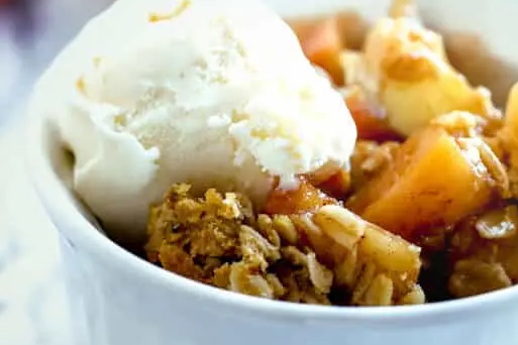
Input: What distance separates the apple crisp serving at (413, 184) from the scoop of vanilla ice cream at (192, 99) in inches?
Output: Around 1.5 inches.
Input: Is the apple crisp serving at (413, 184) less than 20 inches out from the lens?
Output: Yep.
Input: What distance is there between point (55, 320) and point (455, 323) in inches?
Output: Around 4.2 inches.
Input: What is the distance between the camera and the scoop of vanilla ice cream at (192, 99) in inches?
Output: Around 13.9 inches.
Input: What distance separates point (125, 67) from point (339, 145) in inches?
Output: Around 1.5 inches.
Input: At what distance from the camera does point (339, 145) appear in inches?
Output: Around 14.0 inches.
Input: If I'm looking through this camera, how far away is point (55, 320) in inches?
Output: Around 15.8 inches.
